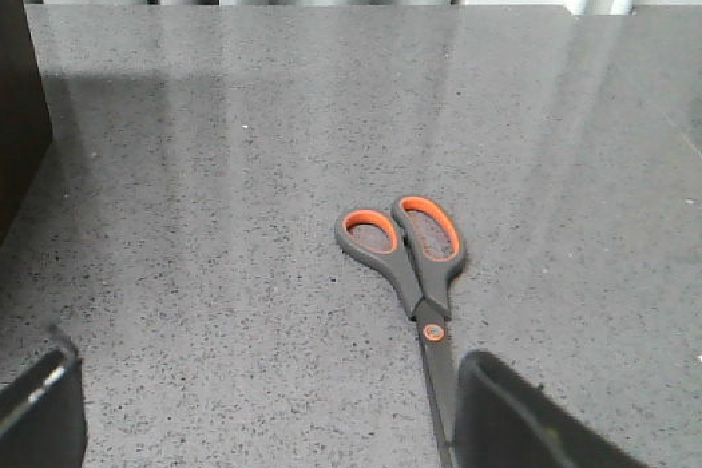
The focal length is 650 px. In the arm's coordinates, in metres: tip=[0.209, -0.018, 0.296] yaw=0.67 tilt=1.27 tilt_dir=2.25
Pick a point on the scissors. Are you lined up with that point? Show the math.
Scissors: at (421, 270)
Where the gripper would land if lowered vertically: below the picture
Gap right in the picture ≈ 0.080 m
Gap up in the picture ≈ 0.209 m
Picture right, in the arm's axes = (cos(yaw), sin(yaw)) = (cos(0.67), sin(0.67)) = (0.784, 0.621)
Picture up, in the arm's axes = (-sin(yaw), cos(yaw)) = (-0.621, 0.784)
Move = gap right × picture right + gap up × picture up = 0.080 × (0.784, 0.621) + 0.209 × (-0.621, 0.784) = (-0.067, 0.214) m
New position = tip + move = (0.209, -0.018) + (-0.067, 0.214) = (0.142, 0.196) m
Length of the move = √((-0.067)² + 0.214²) = 0.224 m
Lined up (within 0.02 m)? 0.224 ≥ 0.02, so no
